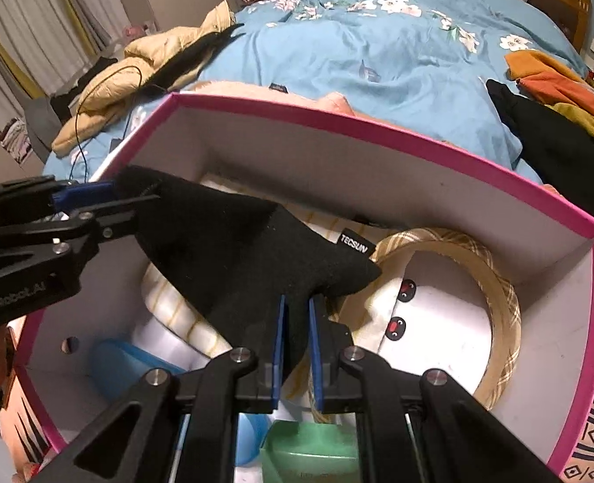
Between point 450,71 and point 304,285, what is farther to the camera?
point 450,71

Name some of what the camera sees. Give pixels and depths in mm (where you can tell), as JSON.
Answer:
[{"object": "box wall", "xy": [350, 129], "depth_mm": 125}, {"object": "pouch", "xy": [236, 257], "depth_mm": 157}, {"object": "green carton", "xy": [311, 464], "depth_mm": 99}, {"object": "plaid ring", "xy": [500, 310]}]

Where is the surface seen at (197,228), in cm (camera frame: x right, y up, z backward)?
(-5.7, 0.7, -15.0)

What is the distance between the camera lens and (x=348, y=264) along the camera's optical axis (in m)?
0.129

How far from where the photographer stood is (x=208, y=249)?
0.156 meters

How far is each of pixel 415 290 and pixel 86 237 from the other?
195mm

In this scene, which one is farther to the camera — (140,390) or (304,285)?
(304,285)

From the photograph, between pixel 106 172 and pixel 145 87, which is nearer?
pixel 106 172

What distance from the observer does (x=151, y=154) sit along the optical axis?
17.0cm

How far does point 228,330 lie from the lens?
0.518 feet

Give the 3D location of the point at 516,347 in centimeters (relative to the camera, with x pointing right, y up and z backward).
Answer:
(14.2, -7.0, -12.2)

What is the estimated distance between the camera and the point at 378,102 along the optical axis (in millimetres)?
412

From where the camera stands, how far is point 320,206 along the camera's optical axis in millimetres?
205

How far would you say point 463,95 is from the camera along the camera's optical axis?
34.5 centimetres

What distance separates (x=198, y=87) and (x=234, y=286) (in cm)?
37.6

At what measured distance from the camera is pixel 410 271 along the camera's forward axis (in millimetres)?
185

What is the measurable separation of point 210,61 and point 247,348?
2.083 feet

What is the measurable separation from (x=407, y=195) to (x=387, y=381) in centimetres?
10.9
